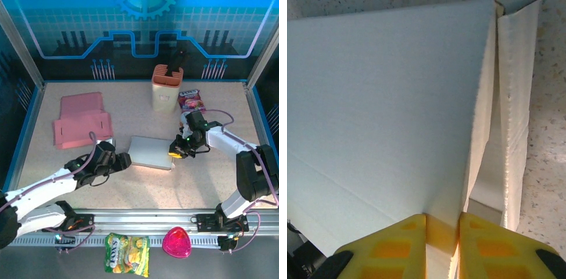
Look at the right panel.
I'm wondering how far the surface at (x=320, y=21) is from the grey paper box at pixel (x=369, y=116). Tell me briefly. 5.6 centimeters or so.
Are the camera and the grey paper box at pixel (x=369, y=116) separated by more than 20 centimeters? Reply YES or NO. NO.
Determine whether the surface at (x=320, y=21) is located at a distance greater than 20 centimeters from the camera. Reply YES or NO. NO.
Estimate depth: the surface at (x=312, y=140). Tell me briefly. Its depth is about 14.8 centimeters.
